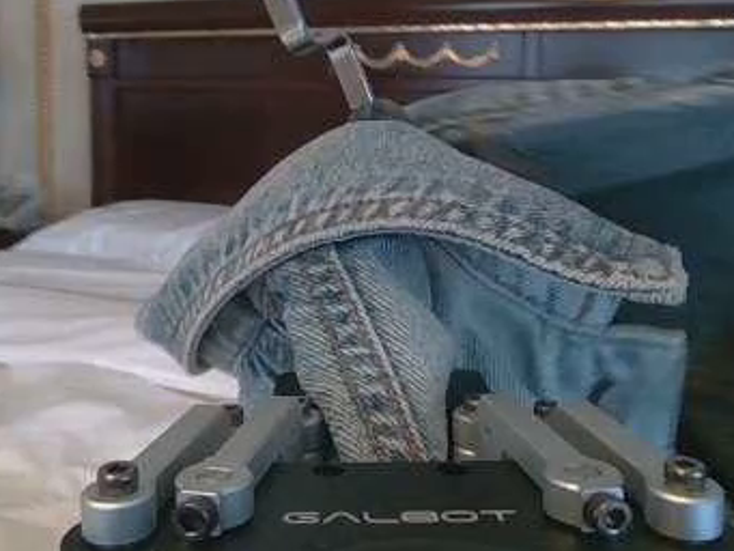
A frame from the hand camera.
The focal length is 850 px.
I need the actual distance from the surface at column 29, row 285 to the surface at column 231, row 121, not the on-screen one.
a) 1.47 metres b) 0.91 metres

b

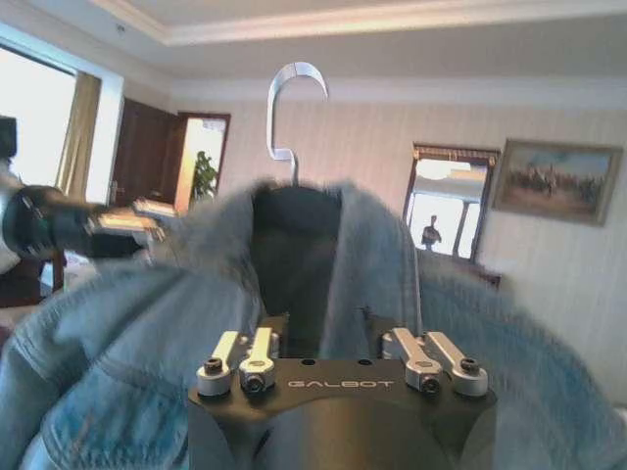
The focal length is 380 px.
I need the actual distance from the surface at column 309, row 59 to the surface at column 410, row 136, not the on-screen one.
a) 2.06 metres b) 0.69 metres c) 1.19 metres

c

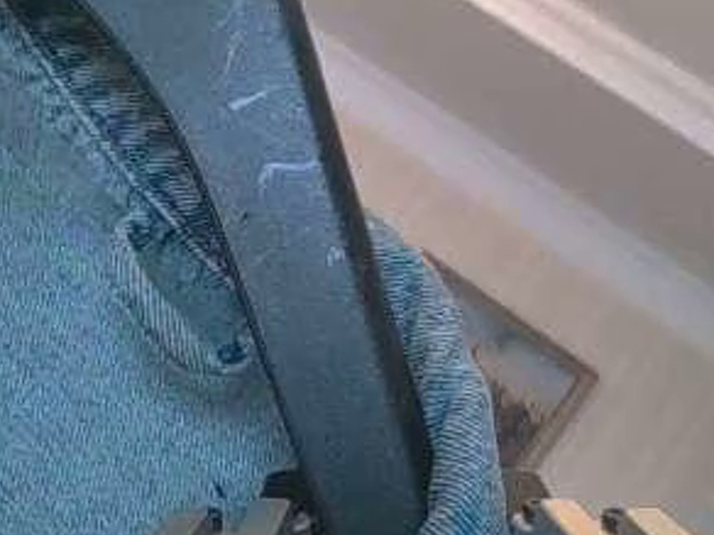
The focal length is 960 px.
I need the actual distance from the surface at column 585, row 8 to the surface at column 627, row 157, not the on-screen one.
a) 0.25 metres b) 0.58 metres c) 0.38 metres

b

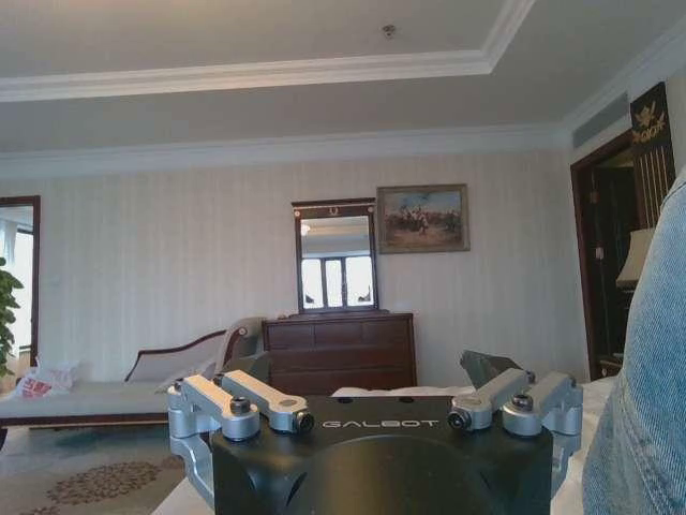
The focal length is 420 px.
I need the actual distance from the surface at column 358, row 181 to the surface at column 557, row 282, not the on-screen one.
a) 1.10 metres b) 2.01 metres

b

